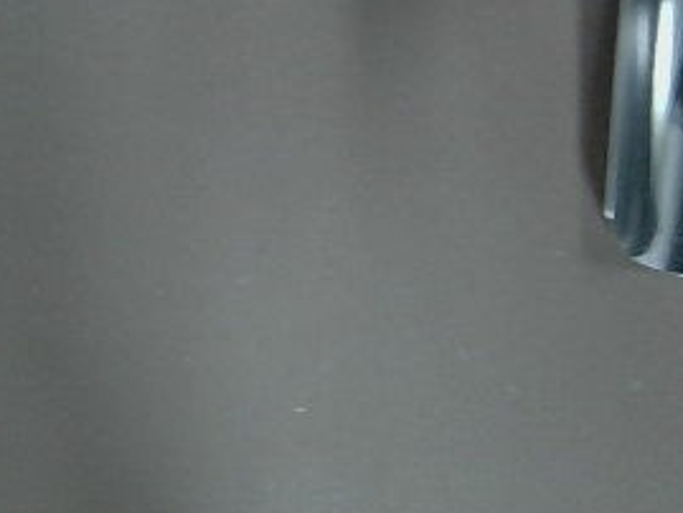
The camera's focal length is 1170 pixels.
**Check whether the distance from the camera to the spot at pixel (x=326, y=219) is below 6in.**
no

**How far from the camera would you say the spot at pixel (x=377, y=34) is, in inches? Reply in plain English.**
The spot at pixel (x=377, y=34) has a depth from the camera of 14.4in.

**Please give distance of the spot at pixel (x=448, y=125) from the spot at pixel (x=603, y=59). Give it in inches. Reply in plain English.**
The actual distance between the spot at pixel (x=448, y=125) and the spot at pixel (x=603, y=59) is close to 2.1in.

